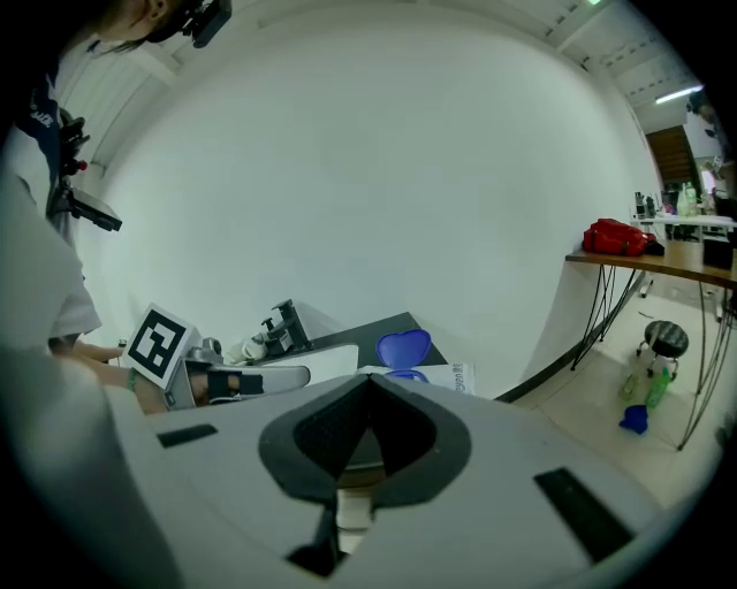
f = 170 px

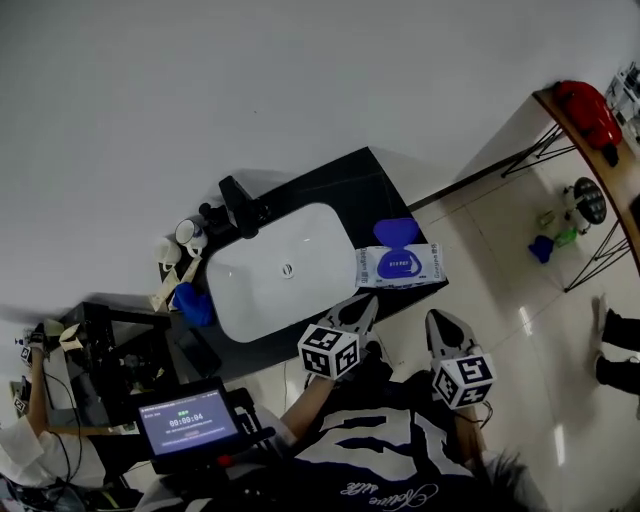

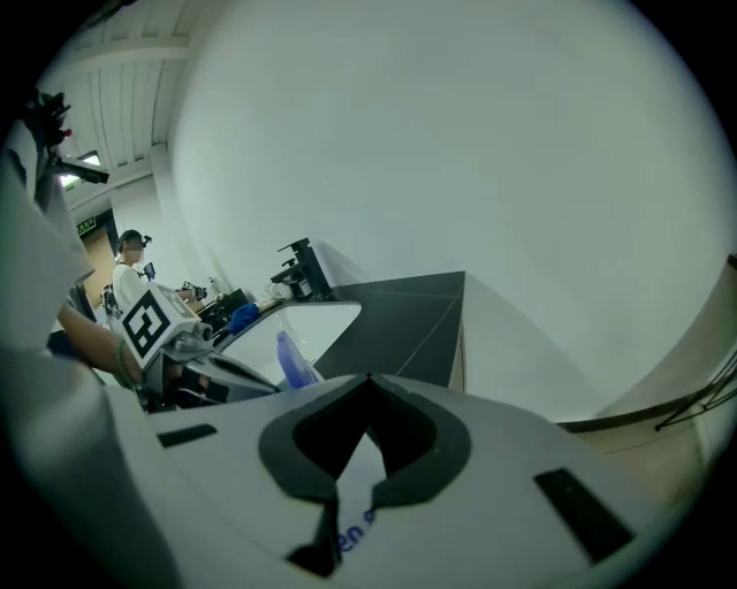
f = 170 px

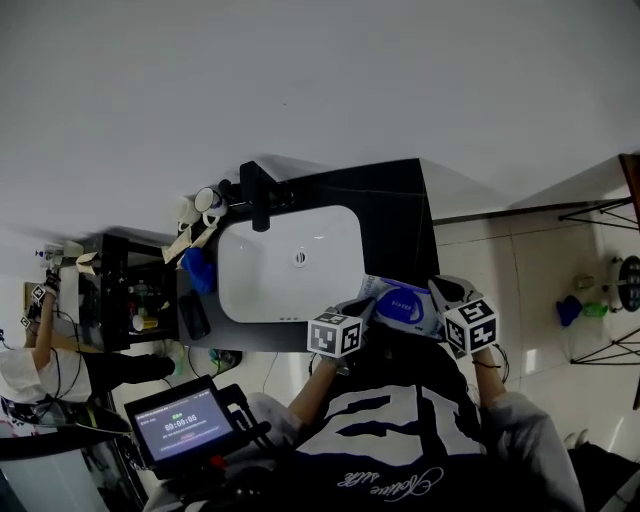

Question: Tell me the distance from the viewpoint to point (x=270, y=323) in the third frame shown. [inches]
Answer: 23.1 in

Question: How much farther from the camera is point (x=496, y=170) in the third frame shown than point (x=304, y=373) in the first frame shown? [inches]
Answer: 1.8 in

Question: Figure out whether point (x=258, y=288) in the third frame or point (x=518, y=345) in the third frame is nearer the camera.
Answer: point (x=518, y=345) in the third frame

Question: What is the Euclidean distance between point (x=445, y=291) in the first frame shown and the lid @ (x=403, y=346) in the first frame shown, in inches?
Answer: 14.8 in

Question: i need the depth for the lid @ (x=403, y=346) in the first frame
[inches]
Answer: 12.9 in

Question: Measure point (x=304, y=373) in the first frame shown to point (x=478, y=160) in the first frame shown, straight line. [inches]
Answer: 34.5 in

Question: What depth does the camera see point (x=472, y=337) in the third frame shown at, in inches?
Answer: 15.7 in

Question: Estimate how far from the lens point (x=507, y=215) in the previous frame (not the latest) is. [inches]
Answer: 9.9 in

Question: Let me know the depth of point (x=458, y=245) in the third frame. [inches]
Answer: 12.7 in

